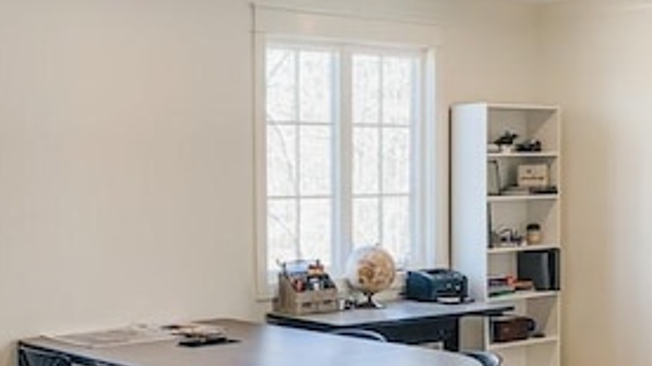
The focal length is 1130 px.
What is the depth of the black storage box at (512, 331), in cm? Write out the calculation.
Edge pixels: (490, 331), (536, 326)
Physical span ≈ 29.6 cm
Span in pixels = √((536 − 490)² + (331 − 326)²) = 46 px
Depth = focal length × physical span / span in pixels = 1130 × 29.6 / 46 = 727.1 cm
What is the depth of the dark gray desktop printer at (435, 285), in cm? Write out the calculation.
Edge pixels: (403, 284), (467, 285)
Physical span ≈ 39.0 cm
Span in pixels = √((467 − 403)² + (285 − 284)²) = 64 px
Depth = focal length × physical span / span in pixels = 1130 × 39.0 / 64 = 688.6 cm
